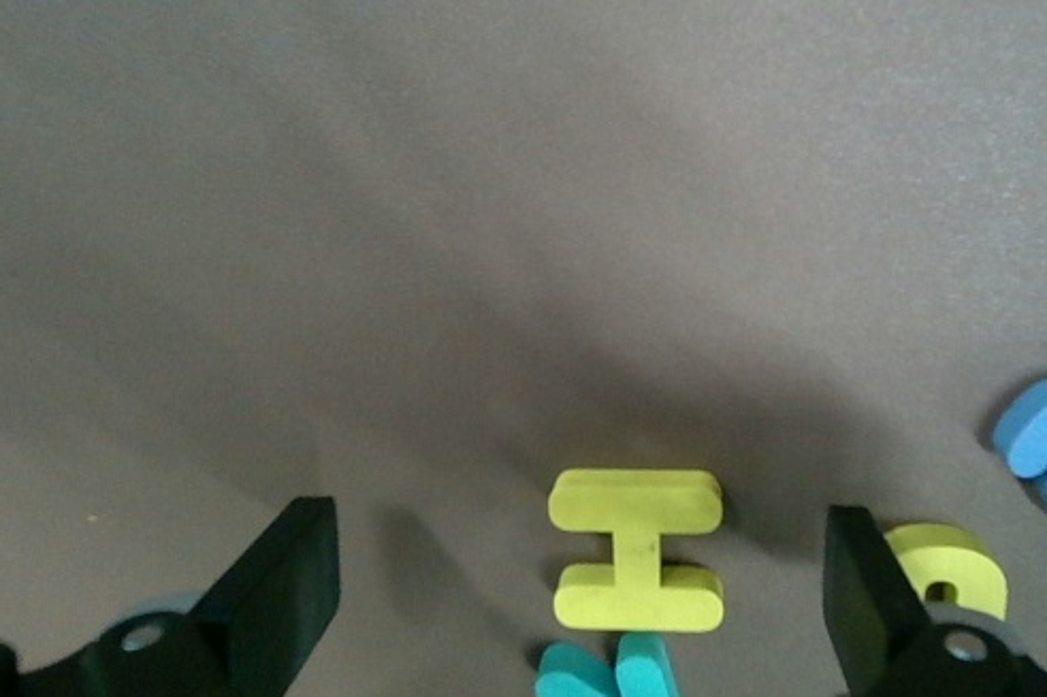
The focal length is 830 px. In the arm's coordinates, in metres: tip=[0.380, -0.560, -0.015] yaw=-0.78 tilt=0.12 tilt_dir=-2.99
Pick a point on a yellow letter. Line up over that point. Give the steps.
Yellow letter: at (636, 550)
Spot straight below the gripper: (583, 545)
Gap right in the picture ≈ 0.011 m
Gap up in the picture ≈ 0.007 m
Picture right, in the arm's axes = (cos(yaw), sin(yaw)) = (cos(-0.78), sin(-0.78)) = (0.711, -0.703)
Picture up, in the arm's axes = (-sin(yaw), cos(yaw)) = (0.703, 0.711)
Move = gap right × picture right + gap up × picture up = 0.011 × (0.711, -0.703) + 0.007 × (0.703, 0.711) = (0.013, -0.003) m
Target = tip + move = (0.380, -0.560) + (0.013, -0.003) = (0.393, -0.563) m
Distance to move = √(0.013² + (-0.003)²) = 0.013 m
Lined up before moving (within 0.02 m)? 0.013 < 0.02, so yes
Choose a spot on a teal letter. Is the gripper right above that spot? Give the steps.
Teal letter: at (619, 693)
Spot straight below the gripper: (583, 545)
Gap right in the picture ≈ 0.008 m
Gap up in the picture ≈ -0.026 m
Picture right, in the arm's axes = (cos(yaw), sin(yaw)) = (cos(-0.78), sin(-0.78)) = (0.711, -0.703)
Picture up, in the arm's axes = (-sin(yaw), cos(yaw)) = (0.703, 0.711)
Move = gap right × picture right + gap up × picture up = 0.008 × (0.711, -0.703) + (-0.026) × (0.703, 0.711) = (-0.013, -0.024) m
Target = tip + move = (0.380, -0.560) + (-0.013, -0.024) = (0.367, -0.584) m
Distance to move = √((-0.013)² + (-0.024)²) = 0.027 m
Lined up (within 0.02 m)? 0.027 ≥ 0.02, so no
